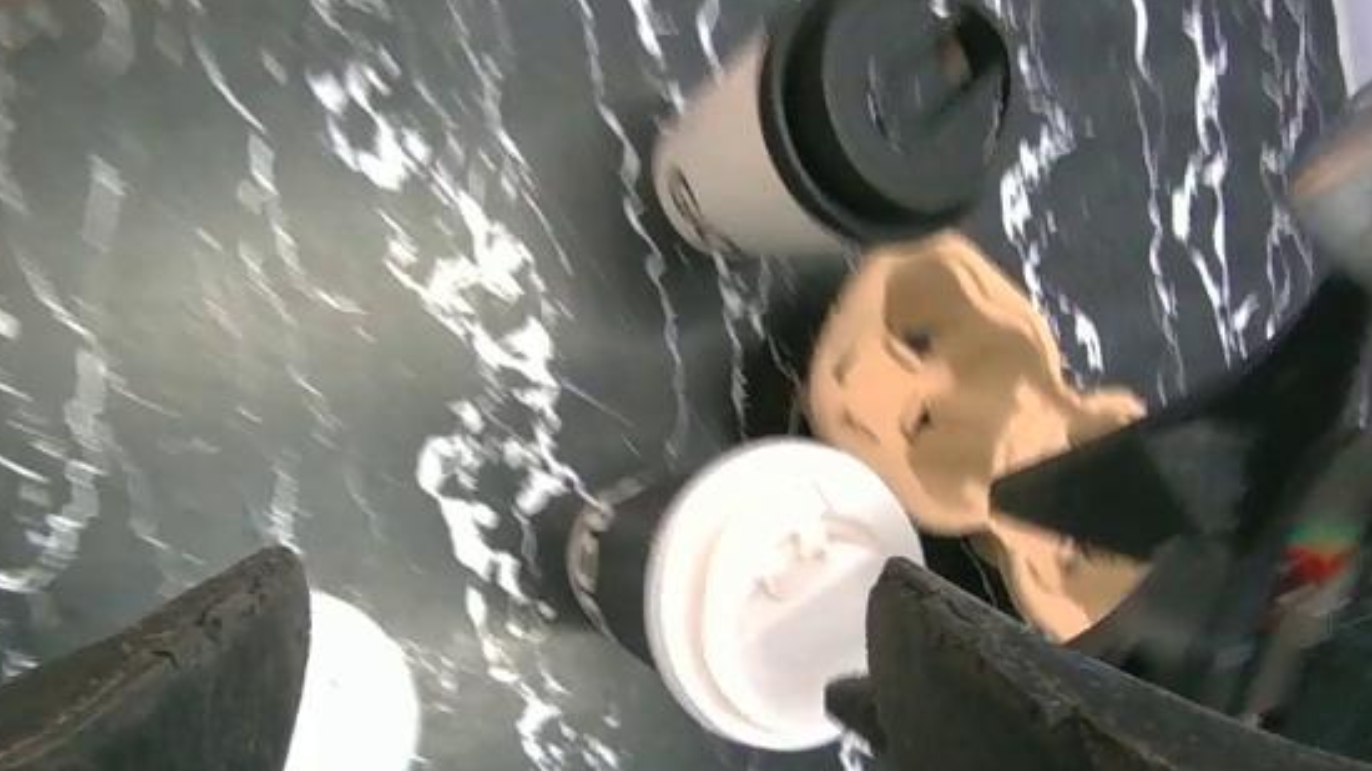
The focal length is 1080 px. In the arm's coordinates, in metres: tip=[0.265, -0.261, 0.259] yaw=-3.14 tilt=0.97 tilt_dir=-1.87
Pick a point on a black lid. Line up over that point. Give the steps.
Black lid: at (886, 98)
Going straight down, the gripper lands at: (316, 514)
Error right in the image ~ 0.142 m
Error up in the image ~ 0.123 m
Image right, in the arm's axes = (cos(yaw), sin(yaw)) = (cos(-3.14), sin(-3.14)) = (-1.000, -0.002)
Image up, in the arm's axes = (-sin(yaw), cos(yaw)) = (0.002, -1.000)
Move = error right * image right + error up * image up = 0.142 * (-1.000, -0.002) + 0.123 * (0.002, -1.000) = (-0.142, -0.123) m
New position = tip + move = (0.265, -0.261) + (-0.142, -0.123) = (0.123, -0.384) m
Length of the move = sqrt((-0.142)**2 + (-0.123)**2) = 0.188 m
Lined up before the move (within 0.02 m)? 0.188 >= 0.02, so no
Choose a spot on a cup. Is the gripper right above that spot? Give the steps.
Cup: at (717, 160)
Going straight down, the gripper lands at: (316, 514)
Error right in the image ~ 0.120 m
Error up in the image ~ 0.118 m
Image right, in the arm's axes = (cos(yaw), sin(yaw)) = (cos(-3.14), sin(-3.14)) = (-1.000, -0.002)
Image up, in the arm's axes = (-sin(yaw), cos(yaw)) = (0.002, -1.000)
Move = error right * image right + error up * image up = 0.120 * (-1.000, -0.002) + 0.118 * (0.002, -1.000) = (-0.120, -0.118) m
New position = tip + move = (0.265, -0.261) + (-0.120, -0.118) = (0.145, -0.379) m
Length of the move = sqrt((-0.120)**2 + (-0.118)**2) = 0.168 m
Lined up (within 0.02 m)? 0.168 >= 0.02, so no
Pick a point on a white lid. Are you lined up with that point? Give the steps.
White lid: at (774, 585)
Going straight down, the gripper lands at: (316, 514)
Error right in the image ~ 0.110 m
Error up in the image ~ -0.017 m
Image right, in the arm's axes = (cos(yaw), sin(yaw)) = (cos(-3.14), sin(-3.14)) = (-1.000, -0.002)
Image up, in the arm's axes = (-sin(yaw), cos(yaw)) = (0.002, -1.000)
Move = error right * image right + error up * image up = 0.110 * (-1.000, -0.002) + (-0.017) * (0.002, -1.000) = (-0.110, 0.017) m
New position = tip + move = (0.265, -0.261) + (-0.110, 0.017) = (0.155, -0.244) m
Length of the move = sqrt((-0.110)**2 + 0.017**2) = 0.111 m
Lined up (within 0.02 m)? 0.111 >= 0.02, so no
